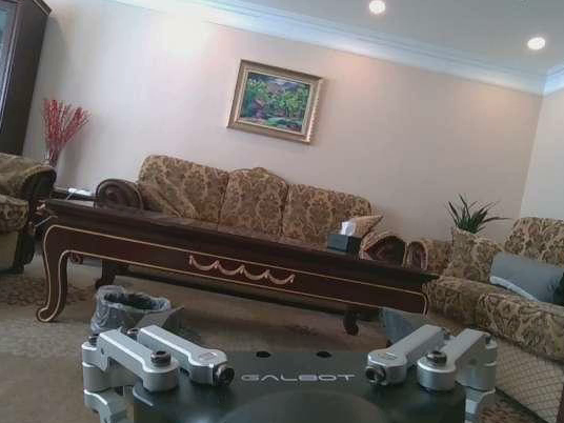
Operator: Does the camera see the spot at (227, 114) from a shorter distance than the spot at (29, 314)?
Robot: No
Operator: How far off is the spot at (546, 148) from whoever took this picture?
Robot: The spot at (546, 148) has a depth from the camera of 399 centimeters.
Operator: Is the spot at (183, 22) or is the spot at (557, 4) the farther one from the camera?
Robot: When the spot at (183, 22) and the spot at (557, 4) are compared by camera distance, the farther is the spot at (183, 22).
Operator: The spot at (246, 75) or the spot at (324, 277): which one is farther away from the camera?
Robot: In terms of distance to the camera, between the spot at (246, 75) and the spot at (324, 277) the larger belongs to the spot at (246, 75).
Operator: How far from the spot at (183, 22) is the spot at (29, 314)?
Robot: Measured point to point, the spot at (29, 314) and the spot at (183, 22) are 302 centimeters apart.
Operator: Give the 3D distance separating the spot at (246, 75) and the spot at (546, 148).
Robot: Measured point to point, the spot at (246, 75) and the spot at (546, 148) are 291 centimeters apart.
